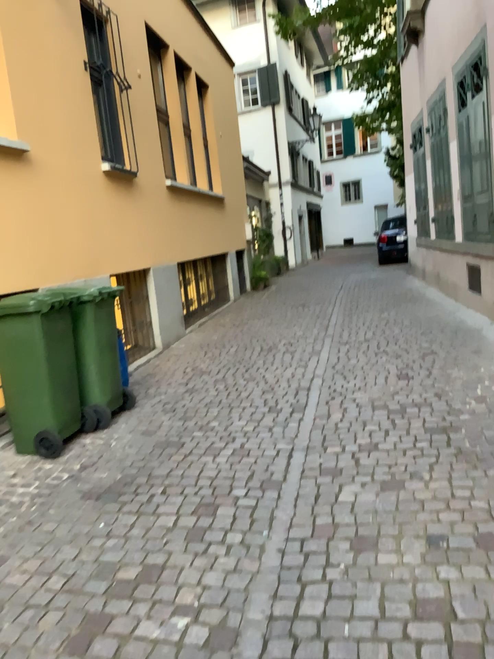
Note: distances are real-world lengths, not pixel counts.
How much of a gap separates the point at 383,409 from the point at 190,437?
1.37 meters

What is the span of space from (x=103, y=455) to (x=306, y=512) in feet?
4.87

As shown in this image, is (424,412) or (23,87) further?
(23,87)

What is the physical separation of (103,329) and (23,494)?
4.58 ft

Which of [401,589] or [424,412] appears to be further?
[424,412]

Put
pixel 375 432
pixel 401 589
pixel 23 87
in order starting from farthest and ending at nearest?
pixel 23 87 > pixel 375 432 > pixel 401 589

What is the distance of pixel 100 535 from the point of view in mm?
2568

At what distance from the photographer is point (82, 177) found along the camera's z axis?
4957 mm

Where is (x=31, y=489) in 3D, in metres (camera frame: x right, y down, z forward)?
(-1.21, 0.94, 3.09)

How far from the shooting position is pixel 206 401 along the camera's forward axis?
4.50 metres

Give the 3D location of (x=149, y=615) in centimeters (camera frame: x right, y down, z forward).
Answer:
(-35, 107, 201)

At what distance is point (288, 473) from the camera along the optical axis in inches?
121

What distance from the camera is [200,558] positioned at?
2338mm

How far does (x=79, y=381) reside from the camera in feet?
12.7

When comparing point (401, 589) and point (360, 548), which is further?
point (360, 548)

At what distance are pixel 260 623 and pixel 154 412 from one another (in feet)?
8.35

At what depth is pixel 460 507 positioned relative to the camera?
2461 mm

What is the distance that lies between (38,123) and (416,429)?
3.73 metres

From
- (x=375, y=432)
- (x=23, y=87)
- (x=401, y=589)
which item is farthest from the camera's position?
(x=23, y=87)

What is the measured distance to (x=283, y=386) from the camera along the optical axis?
4.75 metres

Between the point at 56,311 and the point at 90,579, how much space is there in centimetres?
185

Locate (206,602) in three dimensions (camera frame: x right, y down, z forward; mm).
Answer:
(-150, 1051, 2061)

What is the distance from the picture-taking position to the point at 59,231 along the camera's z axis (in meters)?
4.55
